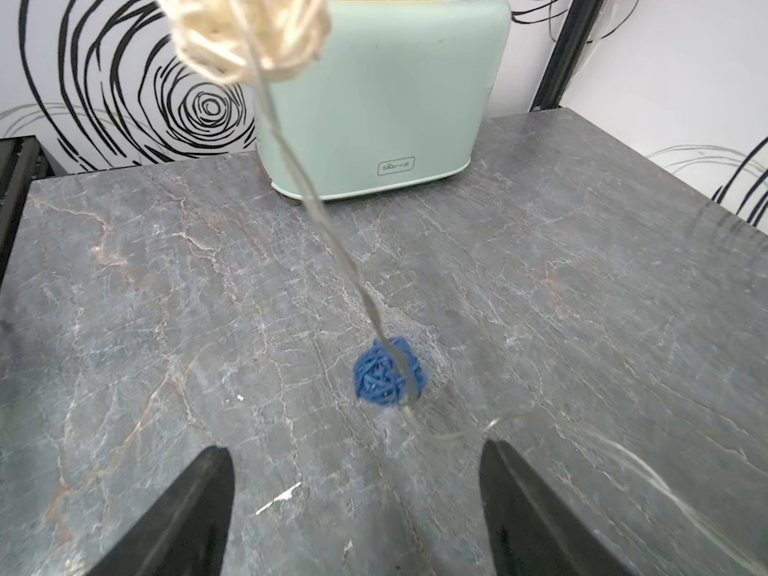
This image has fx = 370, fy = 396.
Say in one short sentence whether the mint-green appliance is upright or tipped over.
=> The mint-green appliance is standing upright.
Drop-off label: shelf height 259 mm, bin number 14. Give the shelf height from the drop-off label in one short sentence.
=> The shelf height is 259 mm.
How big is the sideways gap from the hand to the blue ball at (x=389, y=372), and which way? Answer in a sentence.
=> The arm's lateral step to align the jaws with the blue ball at (x=389, y=372) is 21 mm to the right.
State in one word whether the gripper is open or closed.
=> Open
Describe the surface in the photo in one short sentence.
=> It is a grey, marble-patterned surface with pale and rusty veins.
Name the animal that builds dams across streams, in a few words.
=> The beaver
